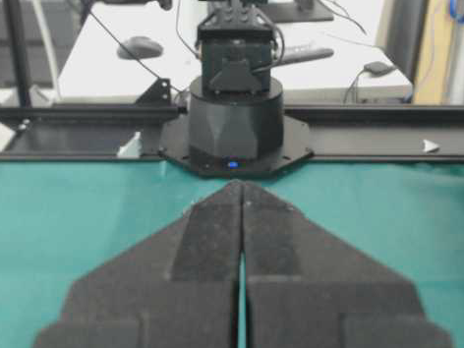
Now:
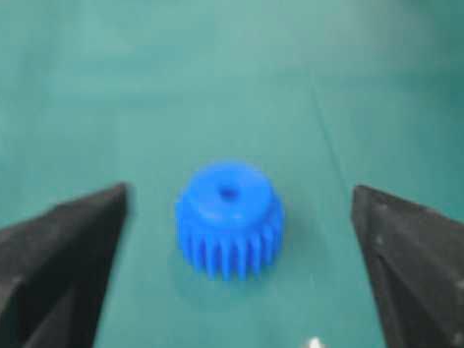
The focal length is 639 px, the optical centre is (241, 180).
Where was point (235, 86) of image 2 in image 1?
hidden
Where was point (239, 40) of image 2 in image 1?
hidden
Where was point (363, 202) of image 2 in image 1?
on the gripper
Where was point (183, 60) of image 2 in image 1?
hidden
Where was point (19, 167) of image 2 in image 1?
hidden
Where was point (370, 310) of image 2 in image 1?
out of view
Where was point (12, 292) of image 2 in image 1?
on the gripper
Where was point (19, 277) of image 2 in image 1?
on the gripper
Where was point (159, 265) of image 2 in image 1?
out of view
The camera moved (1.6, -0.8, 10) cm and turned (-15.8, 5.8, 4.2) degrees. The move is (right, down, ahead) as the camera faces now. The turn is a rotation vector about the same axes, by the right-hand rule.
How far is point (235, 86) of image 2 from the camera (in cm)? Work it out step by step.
Same point in image 1: hidden, so can't triangulate
Estimated depth ≈ 51.9 cm
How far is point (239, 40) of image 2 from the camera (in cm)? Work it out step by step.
Same point in image 1: hidden, so can't triangulate
Estimated depth ≈ 56.6 cm
